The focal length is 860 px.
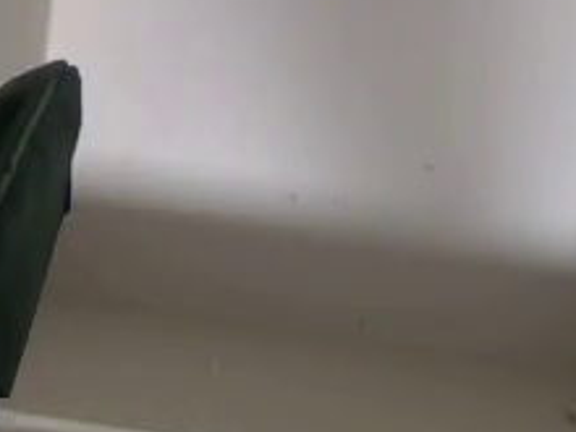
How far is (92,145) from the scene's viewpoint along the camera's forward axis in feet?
1.48

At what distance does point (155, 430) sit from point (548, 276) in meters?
0.22

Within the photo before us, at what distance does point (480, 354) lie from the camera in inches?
18.35

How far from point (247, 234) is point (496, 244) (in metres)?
0.13

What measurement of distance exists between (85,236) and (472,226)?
204mm

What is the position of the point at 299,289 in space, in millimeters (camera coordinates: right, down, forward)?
(7, 38, 465)

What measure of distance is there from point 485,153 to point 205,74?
15.1cm

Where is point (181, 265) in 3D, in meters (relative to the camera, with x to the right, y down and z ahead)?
(-0.055, 0.025, 0.466)

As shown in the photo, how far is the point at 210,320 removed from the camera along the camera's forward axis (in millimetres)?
466

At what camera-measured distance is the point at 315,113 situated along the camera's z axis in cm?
44.1

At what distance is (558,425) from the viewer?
400 mm

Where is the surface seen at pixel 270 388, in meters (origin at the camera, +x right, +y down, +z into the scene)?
(-0.007, 0.078, 0.407)

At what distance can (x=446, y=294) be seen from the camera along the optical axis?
1.512ft

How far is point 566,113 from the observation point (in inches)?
17.06

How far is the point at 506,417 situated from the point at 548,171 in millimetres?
127

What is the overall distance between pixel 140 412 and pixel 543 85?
9.82 inches

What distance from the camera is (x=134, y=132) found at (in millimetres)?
449

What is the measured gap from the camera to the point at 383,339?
469mm
